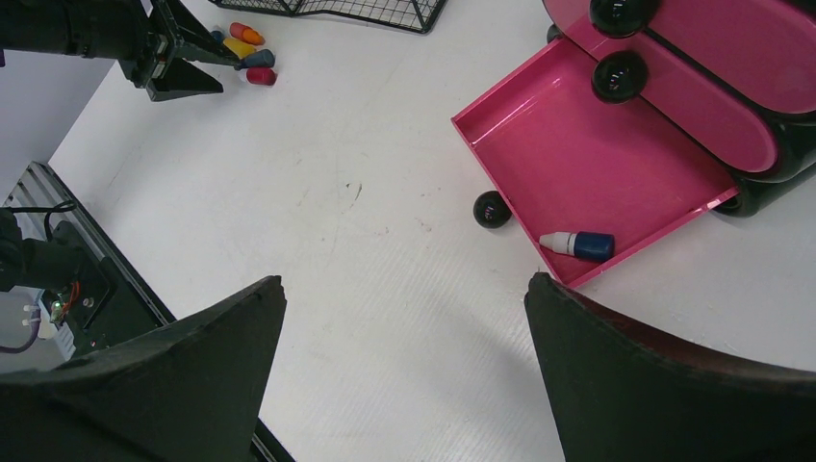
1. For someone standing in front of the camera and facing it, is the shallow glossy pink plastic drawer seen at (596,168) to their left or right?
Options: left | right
left
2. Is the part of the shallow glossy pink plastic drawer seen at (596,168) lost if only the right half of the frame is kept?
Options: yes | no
no
